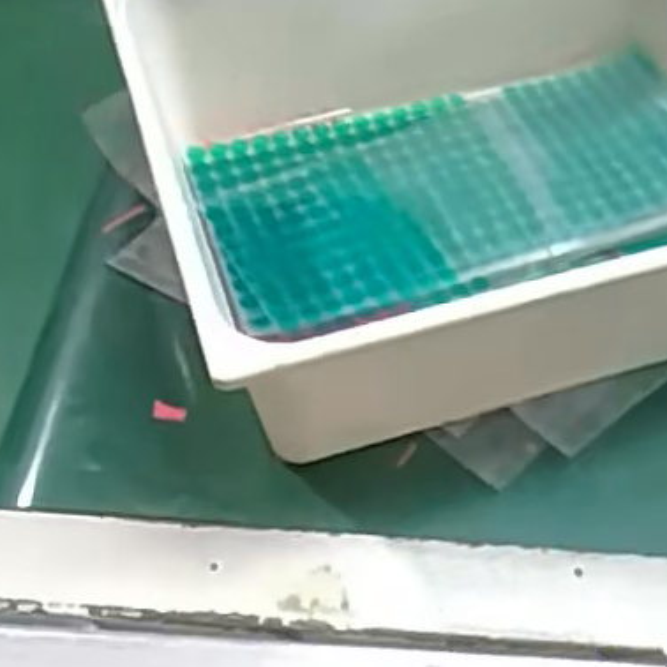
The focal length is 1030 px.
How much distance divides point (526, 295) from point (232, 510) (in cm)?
17.7

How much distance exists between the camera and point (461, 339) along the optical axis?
43.0cm

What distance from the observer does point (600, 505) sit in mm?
484

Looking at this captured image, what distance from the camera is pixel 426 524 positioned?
1.577ft

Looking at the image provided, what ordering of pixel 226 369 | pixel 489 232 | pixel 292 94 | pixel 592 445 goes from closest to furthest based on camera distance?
1. pixel 226 369
2. pixel 592 445
3. pixel 489 232
4. pixel 292 94

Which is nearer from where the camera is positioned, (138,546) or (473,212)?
(138,546)

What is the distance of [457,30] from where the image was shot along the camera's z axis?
2.382 feet

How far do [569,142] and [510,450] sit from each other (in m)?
0.215

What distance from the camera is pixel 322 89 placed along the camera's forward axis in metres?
0.795

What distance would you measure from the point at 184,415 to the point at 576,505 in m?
0.199

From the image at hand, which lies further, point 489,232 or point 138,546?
point 489,232

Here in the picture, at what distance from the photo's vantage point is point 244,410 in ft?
1.730

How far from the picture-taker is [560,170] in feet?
1.969

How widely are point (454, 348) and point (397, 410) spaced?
0.216 feet

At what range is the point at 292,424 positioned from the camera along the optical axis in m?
0.491

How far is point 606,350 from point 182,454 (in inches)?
8.35

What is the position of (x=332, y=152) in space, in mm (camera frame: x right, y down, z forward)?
(0, -108, 612)

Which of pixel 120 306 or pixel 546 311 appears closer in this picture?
pixel 546 311

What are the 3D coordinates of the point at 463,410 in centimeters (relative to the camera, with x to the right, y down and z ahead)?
(6.4, 3.8, 50.7)

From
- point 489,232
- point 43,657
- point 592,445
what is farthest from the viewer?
point 489,232

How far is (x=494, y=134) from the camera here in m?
0.617

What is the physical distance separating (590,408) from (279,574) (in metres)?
0.176

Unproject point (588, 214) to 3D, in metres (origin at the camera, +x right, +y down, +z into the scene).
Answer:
(0.147, -0.069, 0.584)
